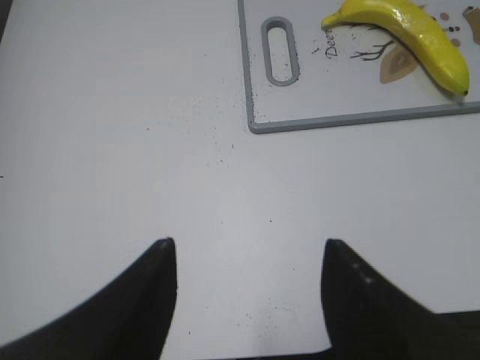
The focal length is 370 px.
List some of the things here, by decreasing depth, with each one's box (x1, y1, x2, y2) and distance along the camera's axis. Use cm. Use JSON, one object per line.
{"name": "white cutting board", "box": [244, 0, 480, 126], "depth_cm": 44.7}
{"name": "yellow banana", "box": [322, 0, 470, 96], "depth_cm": 42.9}

